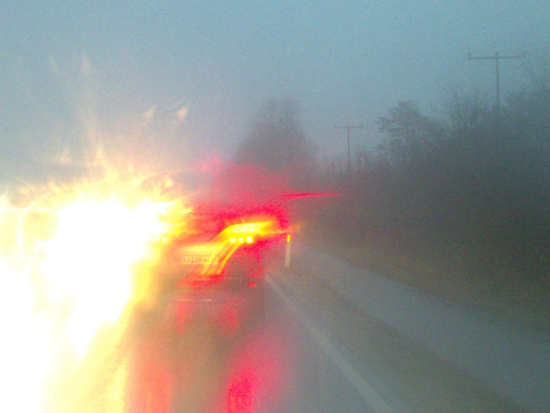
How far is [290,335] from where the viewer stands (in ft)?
69.2

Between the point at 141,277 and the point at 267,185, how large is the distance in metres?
1.98

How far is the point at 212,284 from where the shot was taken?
20983mm

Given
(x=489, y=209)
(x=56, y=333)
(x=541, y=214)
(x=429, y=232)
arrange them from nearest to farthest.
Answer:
(x=56, y=333) → (x=541, y=214) → (x=489, y=209) → (x=429, y=232)

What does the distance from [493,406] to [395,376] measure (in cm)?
165

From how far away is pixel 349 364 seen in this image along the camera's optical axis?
640 inches

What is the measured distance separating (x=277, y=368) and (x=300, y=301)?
888mm

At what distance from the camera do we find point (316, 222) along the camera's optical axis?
44356mm

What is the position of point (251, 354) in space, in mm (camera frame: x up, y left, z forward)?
(-1858, 292, 21059)

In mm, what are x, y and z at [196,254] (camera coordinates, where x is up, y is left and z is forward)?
(-604, 988, 21044)

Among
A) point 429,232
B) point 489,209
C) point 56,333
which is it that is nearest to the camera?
point 56,333

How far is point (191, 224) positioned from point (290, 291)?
1525 millimetres

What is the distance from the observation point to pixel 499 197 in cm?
3531

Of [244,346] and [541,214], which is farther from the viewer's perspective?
[541,214]

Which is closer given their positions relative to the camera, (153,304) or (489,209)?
(153,304)

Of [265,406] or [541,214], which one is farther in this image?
[541,214]

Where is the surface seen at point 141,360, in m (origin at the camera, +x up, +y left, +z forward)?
(-1.94, 1.69, 21.05)

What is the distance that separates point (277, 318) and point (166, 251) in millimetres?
1644

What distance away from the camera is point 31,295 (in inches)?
989

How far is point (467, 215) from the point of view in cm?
4384

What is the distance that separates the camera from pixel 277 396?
20969 mm

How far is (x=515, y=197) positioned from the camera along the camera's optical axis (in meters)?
34.4

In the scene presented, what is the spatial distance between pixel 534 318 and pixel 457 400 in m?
11.5
